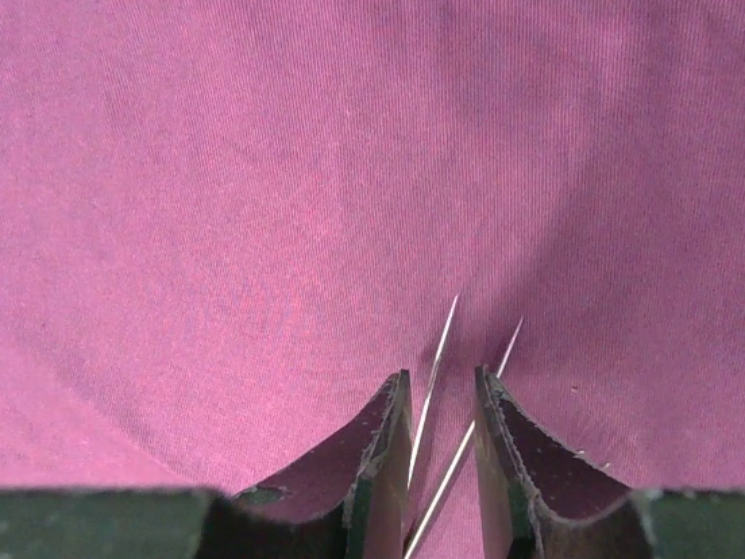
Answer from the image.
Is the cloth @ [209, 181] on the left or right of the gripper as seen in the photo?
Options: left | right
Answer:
left
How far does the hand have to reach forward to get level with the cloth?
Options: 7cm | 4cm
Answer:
4cm
